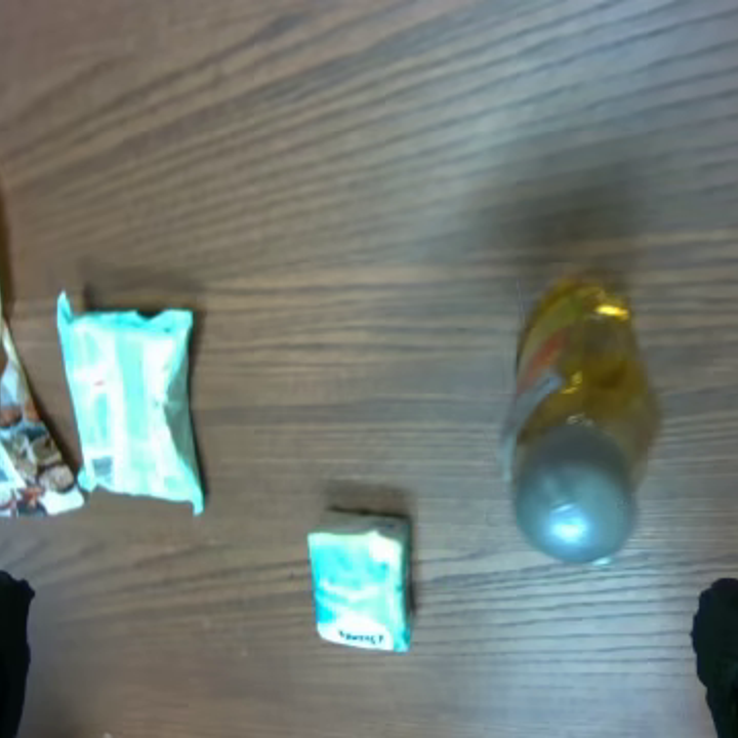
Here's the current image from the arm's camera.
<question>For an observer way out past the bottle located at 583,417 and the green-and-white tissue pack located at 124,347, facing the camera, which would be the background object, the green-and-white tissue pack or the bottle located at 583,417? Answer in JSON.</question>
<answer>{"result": "the bottle"}</answer>
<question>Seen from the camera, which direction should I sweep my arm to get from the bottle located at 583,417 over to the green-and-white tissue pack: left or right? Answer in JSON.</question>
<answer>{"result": "left"}</answer>
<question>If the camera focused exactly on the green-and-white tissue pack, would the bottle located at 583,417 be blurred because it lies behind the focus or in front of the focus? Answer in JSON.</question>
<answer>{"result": "in front of the focus"}</answer>
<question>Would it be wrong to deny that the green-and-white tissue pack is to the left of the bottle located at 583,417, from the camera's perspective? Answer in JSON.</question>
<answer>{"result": "yes"}</answer>
